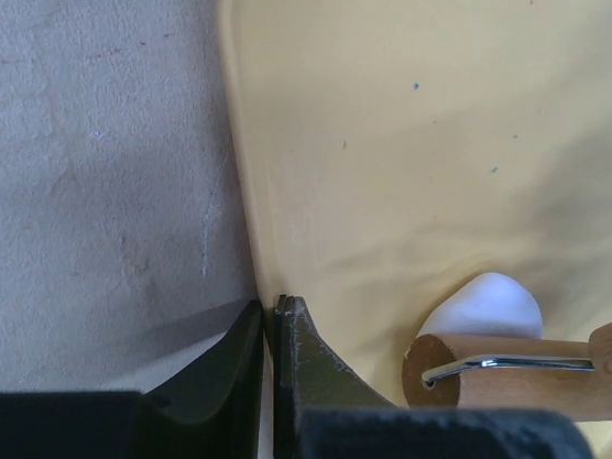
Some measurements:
For the wooden roller located at (569, 392) to switch to the other side of the gripper, must it move left or right in the camera's view?
=> Left.
With x increasing rightward, is the step dx from the yellow tray located at (476, 100) to the image centre positive?
=> No.
To centre the wooden roller located at (569, 392) by trimming the frame, which side should I trim, right or left?
=> Left.
